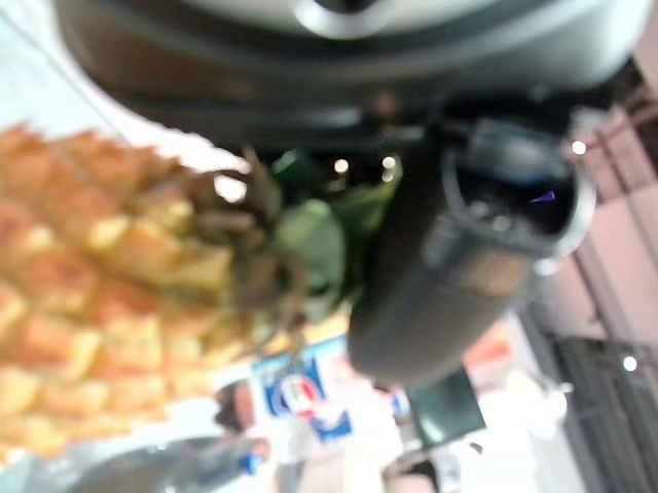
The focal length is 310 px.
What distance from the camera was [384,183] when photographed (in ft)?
0.30

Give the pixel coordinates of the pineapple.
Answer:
[92,309]

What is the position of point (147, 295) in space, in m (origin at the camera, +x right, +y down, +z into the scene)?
(-0.052, 0.009, 0.083)

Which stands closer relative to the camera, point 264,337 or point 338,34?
point 338,34

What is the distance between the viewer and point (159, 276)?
0.08m

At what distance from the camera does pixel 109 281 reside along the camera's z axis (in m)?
0.08

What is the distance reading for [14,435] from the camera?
77 millimetres

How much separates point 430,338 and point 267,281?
0.05 metres

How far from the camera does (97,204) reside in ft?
0.27

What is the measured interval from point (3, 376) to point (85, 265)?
0.03 metres

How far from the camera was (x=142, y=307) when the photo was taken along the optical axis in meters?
0.08

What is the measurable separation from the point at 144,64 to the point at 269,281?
0.06 meters

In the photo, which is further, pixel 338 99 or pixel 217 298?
pixel 217 298

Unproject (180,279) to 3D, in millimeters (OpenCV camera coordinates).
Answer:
(-44, 5, 84)

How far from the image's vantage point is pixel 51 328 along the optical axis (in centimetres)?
7.4

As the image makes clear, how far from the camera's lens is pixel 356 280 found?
87 mm

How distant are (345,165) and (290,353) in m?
0.06

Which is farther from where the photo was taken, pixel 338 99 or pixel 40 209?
pixel 40 209
